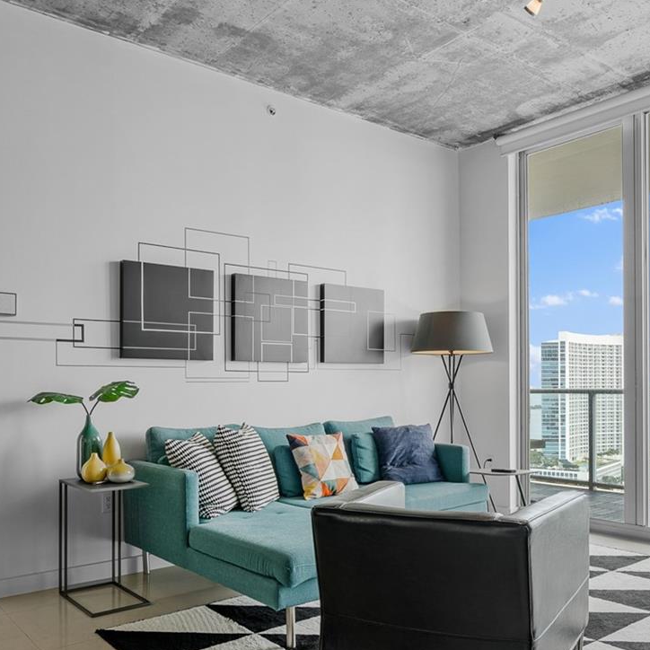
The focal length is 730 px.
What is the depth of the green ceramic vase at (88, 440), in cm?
373.4
